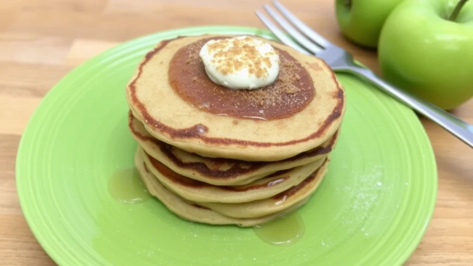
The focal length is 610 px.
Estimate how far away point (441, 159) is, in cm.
38.2
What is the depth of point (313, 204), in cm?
33.7
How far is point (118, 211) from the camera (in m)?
0.321
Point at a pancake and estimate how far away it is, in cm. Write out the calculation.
Pixel: (235, 111)
Edges: (125, 93), (341, 116)
Span in pixels = √((341 - 125)² + (116 - 93)²) = 217 px
Real span ≈ 11.3 cm
Distance from the camera = focal length · real span / span in pixels = 610 · 11.3 / 217 = 31.8 cm
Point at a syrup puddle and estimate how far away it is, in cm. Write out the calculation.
Pixel: (281, 230)
Edges: (256, 235), (304, 226)
Span in pixels = √((304 - 256)² + (235 - 226)²) = 49 px
Real span ≈ 2.6 cm
Distance from the camera = focal length · real span / span in pixels = 610 · 2.6 / 49 = 32.4 cm
